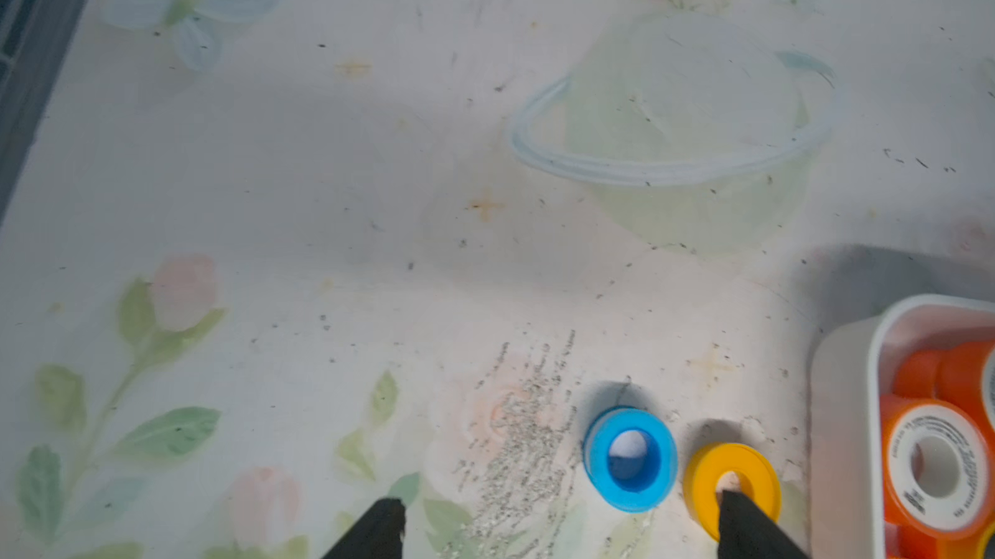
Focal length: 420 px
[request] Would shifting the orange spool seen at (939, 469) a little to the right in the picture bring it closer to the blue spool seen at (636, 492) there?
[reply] No
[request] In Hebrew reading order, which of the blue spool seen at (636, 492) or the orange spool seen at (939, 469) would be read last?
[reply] The blue spool
